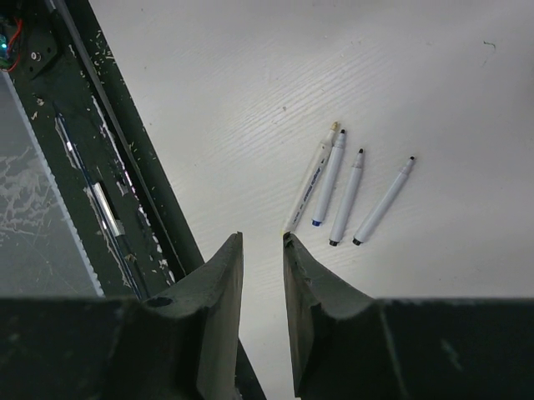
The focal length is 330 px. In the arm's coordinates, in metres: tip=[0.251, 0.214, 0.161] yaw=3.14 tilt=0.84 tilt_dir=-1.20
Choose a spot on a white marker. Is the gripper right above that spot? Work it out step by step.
White marker: pixel (379, 210)
Where the gripper would land: (327, 201)
Error right in the picture ~ 0.043 m
Error up in the picture ~ -0.006 m
Picture right, in the arm's axes = (cos(yaw), sin(yaw)) = (cos(3.14), sin(3.14)) = (-1.000, 0.002)
Picture up, in the arm's axes = (-sin(yaw), cos(yaw)) = (-0.002, -1.000)
Move = error right * picture right + error up * picture up = 0.043 * (-1.000, 0.002) + (-0.006) * (-0.002, -1.000) = (-0.043, 0.006) m
Goal = tip + move = (0.251, 0.214) + (-0.043, 0.006) = (0.208, 0.220) m
Distance to move = sqrt((-0.043)**2 + 0.006**2) = 0.043 m
Lined up (within 0.02 m)? 0.043 >= 0.02, so no
